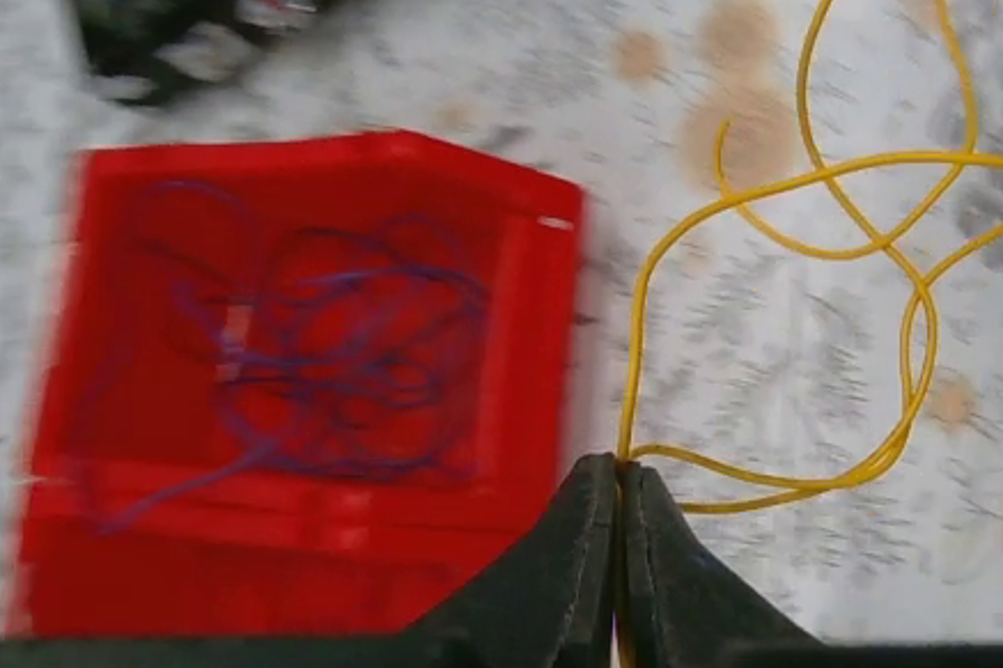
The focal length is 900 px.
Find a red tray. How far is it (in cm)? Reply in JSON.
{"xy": [350, 542], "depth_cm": 26.3}
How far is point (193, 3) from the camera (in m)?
0.37
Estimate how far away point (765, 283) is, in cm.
31.7
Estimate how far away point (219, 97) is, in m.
0.41
